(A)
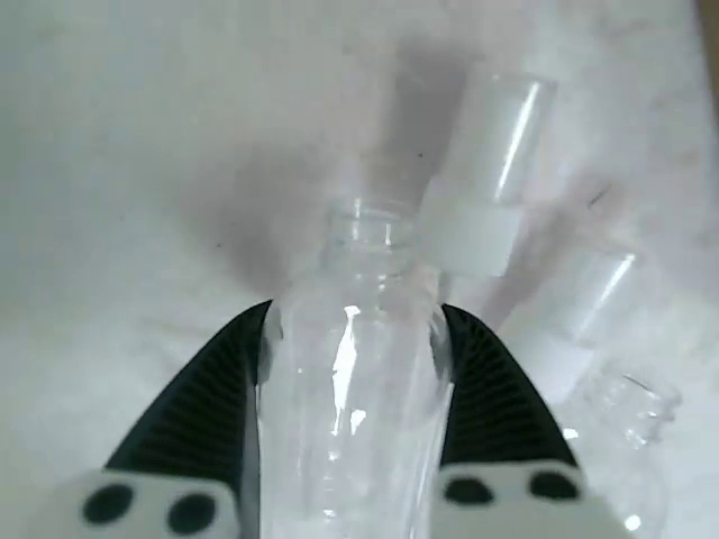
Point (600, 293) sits 158 mm from the camera.
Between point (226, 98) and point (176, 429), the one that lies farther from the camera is point (226, 98).
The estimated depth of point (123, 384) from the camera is 167 mm.
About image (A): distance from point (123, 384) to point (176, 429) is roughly 91 mm
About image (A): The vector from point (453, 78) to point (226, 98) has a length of 63 mm.
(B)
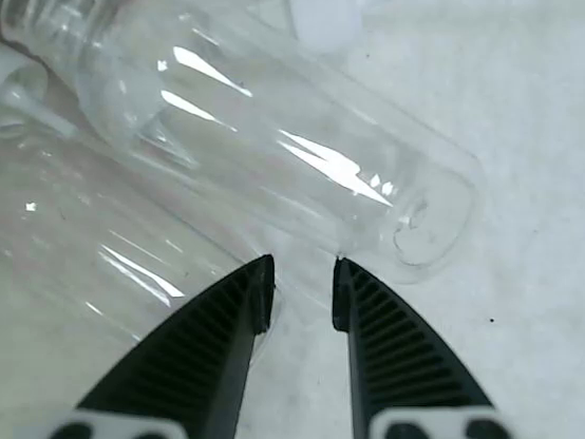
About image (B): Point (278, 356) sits 177 mm from the camera.
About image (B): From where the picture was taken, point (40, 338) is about 179 mm away.
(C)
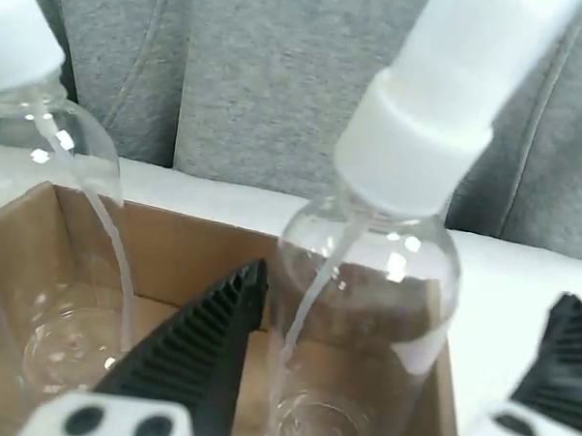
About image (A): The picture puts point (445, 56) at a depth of 140 mm.
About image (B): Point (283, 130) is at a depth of 156 mm.
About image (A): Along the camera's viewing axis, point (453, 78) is 142 mm out.
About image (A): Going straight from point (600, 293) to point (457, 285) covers 44 mm.
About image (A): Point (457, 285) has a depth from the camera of 161 mm.
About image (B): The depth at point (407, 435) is 71 mm.
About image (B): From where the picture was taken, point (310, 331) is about 174 mm away.
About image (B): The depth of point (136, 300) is 174 mm.
